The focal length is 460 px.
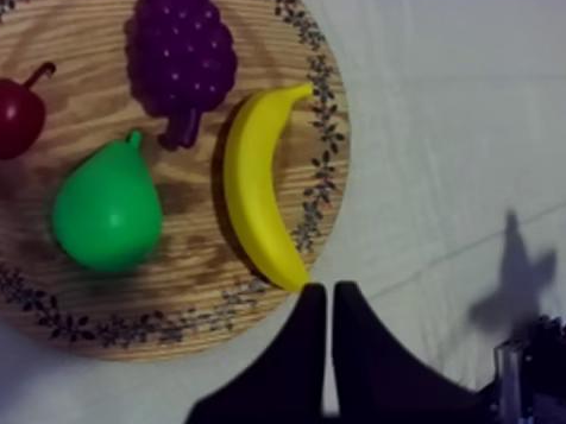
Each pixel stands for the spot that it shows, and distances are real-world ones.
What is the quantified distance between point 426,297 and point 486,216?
4.73 inches

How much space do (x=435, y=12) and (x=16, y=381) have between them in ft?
1.75

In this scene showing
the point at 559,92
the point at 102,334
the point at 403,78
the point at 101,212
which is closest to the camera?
the point at 101,212

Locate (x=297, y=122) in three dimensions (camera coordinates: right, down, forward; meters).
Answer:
(0.011, -0.071, 0.363)

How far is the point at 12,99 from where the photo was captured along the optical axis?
247mm

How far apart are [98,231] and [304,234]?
6.39 inches

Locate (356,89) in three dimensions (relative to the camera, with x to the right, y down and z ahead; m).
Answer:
(0.065, -0.112, 0.406)

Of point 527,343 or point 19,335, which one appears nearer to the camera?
point 19,335

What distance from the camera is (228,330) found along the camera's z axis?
0.34 metres

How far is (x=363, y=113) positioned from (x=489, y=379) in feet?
1.05

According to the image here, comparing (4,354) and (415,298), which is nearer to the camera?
(4,354)

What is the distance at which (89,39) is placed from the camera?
314mm

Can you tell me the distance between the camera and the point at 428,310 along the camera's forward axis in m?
0.42

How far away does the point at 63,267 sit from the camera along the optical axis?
296mm

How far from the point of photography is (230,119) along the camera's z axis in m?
0.35

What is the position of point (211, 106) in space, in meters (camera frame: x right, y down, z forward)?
(-0.051, -0.073, 0.313)

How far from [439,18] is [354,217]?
25.9 centimetres

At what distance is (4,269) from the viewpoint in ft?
0.90

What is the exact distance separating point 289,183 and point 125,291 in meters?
0.15

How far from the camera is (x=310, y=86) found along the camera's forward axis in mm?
361

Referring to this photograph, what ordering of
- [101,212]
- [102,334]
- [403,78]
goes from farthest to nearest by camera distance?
[403,78], [102,334], [101,212]

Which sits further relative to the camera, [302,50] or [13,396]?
[302,50]

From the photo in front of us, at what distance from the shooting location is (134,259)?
0.917 feet
